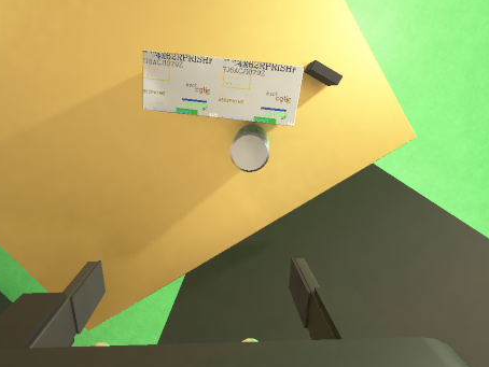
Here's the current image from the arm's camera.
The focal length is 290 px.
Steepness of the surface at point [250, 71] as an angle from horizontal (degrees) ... 0
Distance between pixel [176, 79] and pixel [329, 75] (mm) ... 239
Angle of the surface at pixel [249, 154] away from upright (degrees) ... 90
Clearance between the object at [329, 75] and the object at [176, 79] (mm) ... 18
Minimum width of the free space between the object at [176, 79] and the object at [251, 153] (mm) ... 18
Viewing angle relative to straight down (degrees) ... 17
